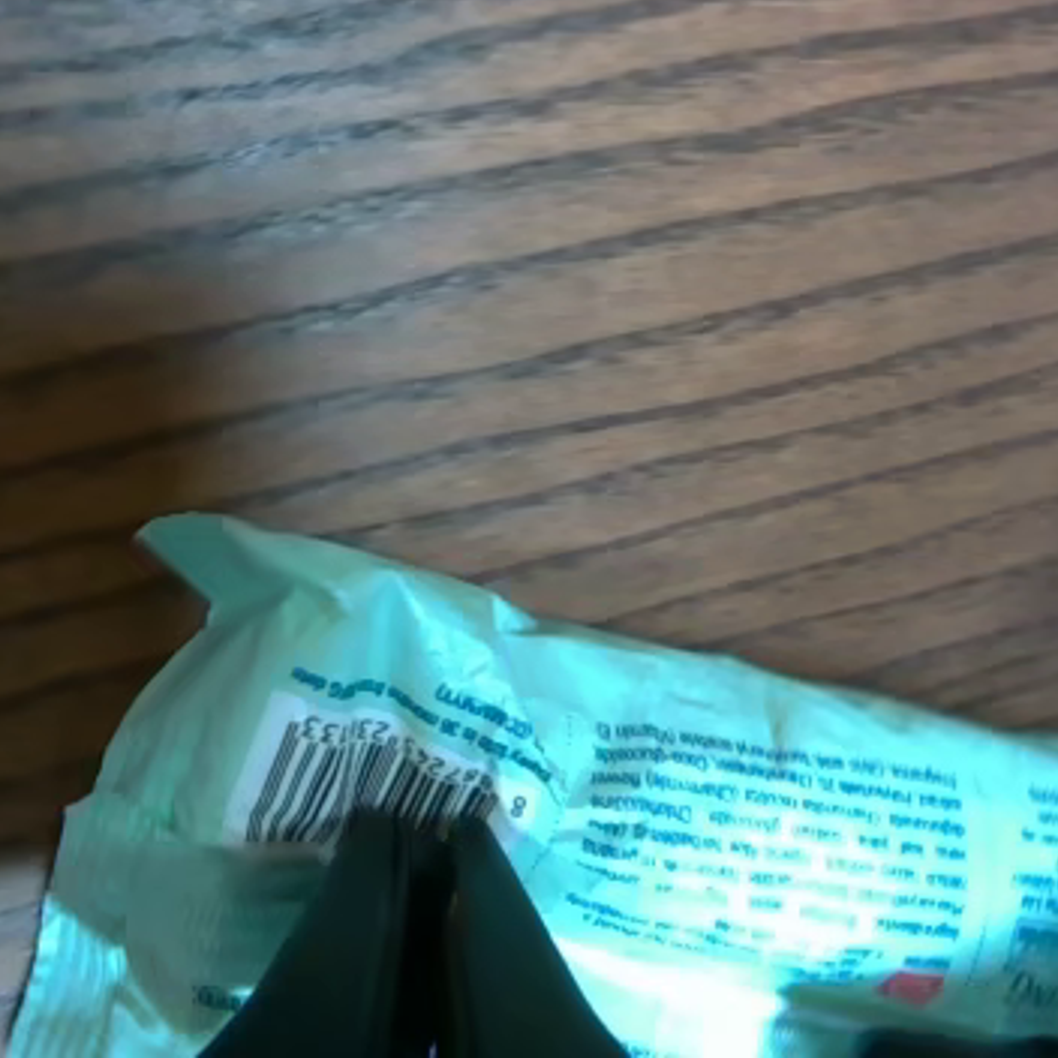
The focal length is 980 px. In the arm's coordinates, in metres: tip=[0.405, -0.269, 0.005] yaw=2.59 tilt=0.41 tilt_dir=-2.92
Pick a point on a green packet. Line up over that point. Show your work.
Green packet: at (825, 864)
Spot straight below the gripper: (372, 804)
Offset right in the image ≈ 0.040 m
Offset up in the image ≈ -0.001 m
Image right, in the arm's axes = (cos(yaw), sin(yaw)) = (cos(2.59), sin(2.59)) = (-0.852, 0.524)
Image up, in the arm's axes = (-sin(yaw), cos(yaw)) = (-0.524, -0.852)
Move = offset right · image right + offset up · image up = 0.040 · (-0.852, 0.524) + (-0.001) · (-0.524, -0.852) = (-0.034, 0.022) m
Goal = tip + move = (0.405, -0.269) + (-0.034, 0.022) = (0.371, -0.247) m
Distance to move = √((-0.034)² + 0.022²) = 0.040 m
Lined up already (within 0.02 m)? 0.040 ≥ 0.02, so no
